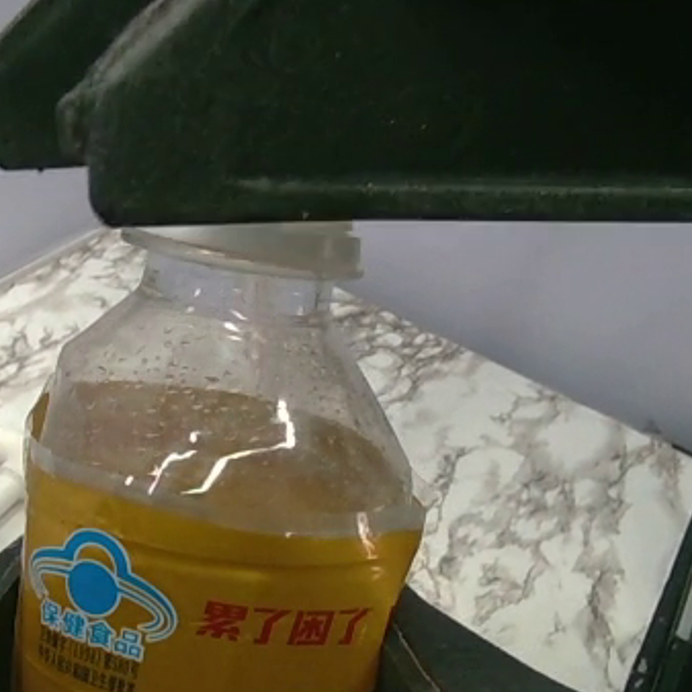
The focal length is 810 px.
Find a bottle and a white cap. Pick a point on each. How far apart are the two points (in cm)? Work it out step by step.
Bottle: at (224, 512), depth ≈ 8.9 cm
White cap: at (277, 248), depth ≈ 9.9 cm
Gap across the image ≈ 3.3 cm
Depth gap = 9.9 - 8.9 = 1.0 cm
Straight-line distance = √(gap across the image² + depth gap²) = √(3.3² + 1.0²) = 3.4 cm
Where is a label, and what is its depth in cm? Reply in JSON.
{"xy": [195, 672], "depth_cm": 9.4}
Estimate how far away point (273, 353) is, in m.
0.100
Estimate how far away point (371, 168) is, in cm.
8.4
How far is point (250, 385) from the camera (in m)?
0.097
